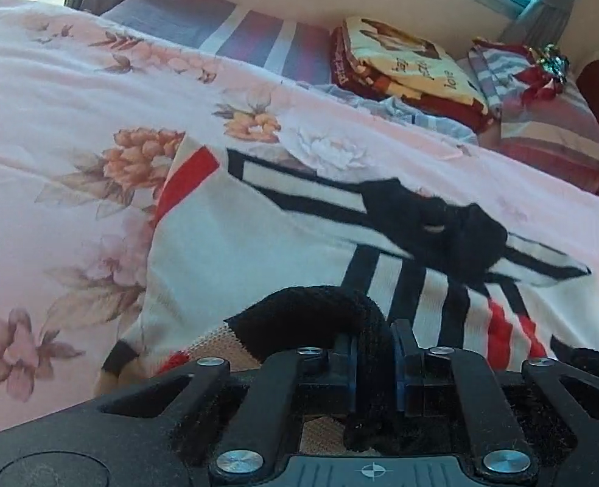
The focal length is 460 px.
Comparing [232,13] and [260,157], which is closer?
[260,157]

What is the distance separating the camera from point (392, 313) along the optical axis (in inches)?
11.80

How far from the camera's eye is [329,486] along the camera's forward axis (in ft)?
0.192

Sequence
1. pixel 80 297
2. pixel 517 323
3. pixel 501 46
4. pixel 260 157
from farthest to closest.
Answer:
pixel 501 46
pixel 260 157
pixel 517 323
pixel 80 297

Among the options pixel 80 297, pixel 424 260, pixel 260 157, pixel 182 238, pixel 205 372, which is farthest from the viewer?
pixel 260 157

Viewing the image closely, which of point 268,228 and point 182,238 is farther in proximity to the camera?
point 268,228

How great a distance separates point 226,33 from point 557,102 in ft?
3.723

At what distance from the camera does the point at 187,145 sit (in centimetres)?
32.9

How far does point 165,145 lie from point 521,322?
33.1cm

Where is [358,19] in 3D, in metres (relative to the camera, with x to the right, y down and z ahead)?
(0.213, -0.890, 1.654)

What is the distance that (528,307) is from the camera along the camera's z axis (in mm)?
356

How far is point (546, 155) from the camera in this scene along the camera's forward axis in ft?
4.230

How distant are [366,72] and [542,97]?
591 millimetres

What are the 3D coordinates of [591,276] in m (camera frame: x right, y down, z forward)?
(0.295, 0.037, 0.397)

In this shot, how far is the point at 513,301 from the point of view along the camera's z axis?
35.5 cm

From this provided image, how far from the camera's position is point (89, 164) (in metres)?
0.331

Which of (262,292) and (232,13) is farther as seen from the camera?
(232,13)

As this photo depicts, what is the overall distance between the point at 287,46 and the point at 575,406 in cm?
158.5

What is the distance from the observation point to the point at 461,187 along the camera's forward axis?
0.489 meters

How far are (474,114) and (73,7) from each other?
1651 millimetres

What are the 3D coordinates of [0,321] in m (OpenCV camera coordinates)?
(-0.174, 0.045, 0.218)

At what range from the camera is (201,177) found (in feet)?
1.056

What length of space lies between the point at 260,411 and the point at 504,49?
6.059 feet
